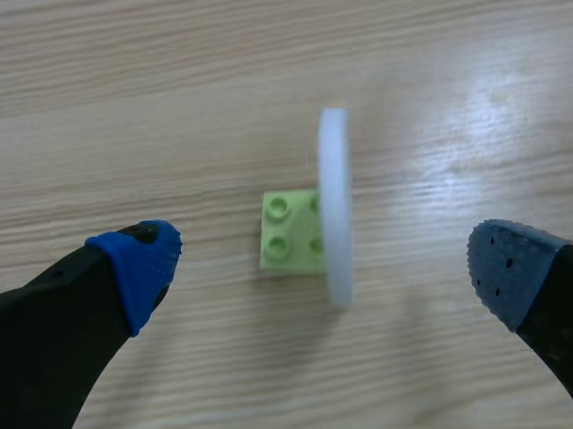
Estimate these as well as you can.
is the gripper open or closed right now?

it's open

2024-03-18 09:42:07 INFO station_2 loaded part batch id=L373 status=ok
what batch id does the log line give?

L373

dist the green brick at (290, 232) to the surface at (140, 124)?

approximately 11.3 centimetres

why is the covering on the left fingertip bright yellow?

it's not yellow, it's blue

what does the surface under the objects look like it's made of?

it looks like light wood or a wood-grain laminate.

